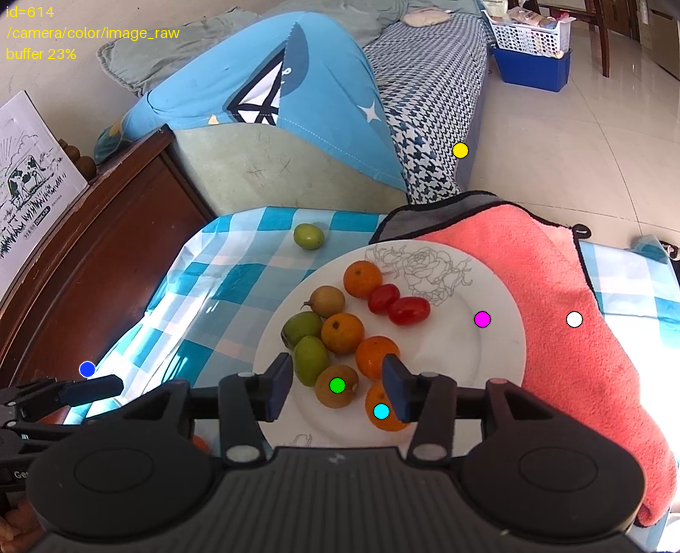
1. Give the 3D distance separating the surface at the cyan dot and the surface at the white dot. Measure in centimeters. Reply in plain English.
The surface at the cyan dot and the surface at the white dot are 13.3 cm apart.
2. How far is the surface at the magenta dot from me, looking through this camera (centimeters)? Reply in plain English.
The surface at the magenta dot has a depth from the camera of 20.1 cm.
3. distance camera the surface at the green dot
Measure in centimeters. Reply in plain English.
Along the camera's viewing axis, the surface at the green dot is 19.6 cm out.
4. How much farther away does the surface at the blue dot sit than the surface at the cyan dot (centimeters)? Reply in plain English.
Behind the surface at the cyan dot, at a greater camera distance, sits the surface at the blue dot, by 14.8 cm.
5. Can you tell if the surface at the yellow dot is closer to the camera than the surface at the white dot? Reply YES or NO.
NO
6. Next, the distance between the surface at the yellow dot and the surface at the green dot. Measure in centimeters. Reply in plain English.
The estimated distance from the surface at the green dot to the surface at the yellow dot is 62.9 cm.
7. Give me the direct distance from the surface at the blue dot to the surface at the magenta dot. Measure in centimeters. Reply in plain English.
The real-world distance between the surface at the blue dot and the surface at the magenta dot is approximately 45.9 cm.
